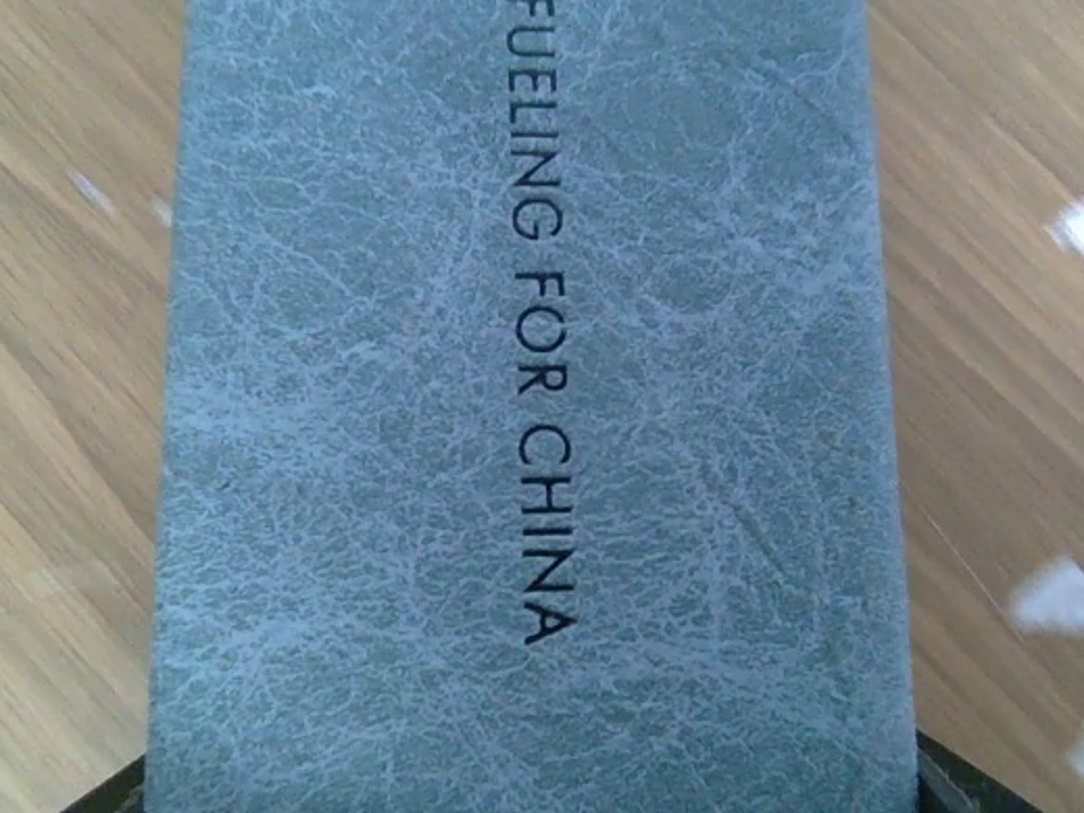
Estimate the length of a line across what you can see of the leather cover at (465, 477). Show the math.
Real size ≈ 6.8 cm
Endpoints: (165, 477), (895, 477)
Apparent size = 895 - 165 = 730 px
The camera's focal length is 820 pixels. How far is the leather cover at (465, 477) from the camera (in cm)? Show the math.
Depth = focal length * real size / apparent size = 820 * 6.8 / 730 = 7.6 cm
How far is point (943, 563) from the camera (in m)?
0.107
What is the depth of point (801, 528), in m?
0.076
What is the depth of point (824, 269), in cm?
8.0
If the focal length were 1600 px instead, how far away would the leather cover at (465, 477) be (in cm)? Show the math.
Depth = focal length * real size / apparent size = 1600 * 6.8 / 730 = 14.9 cm
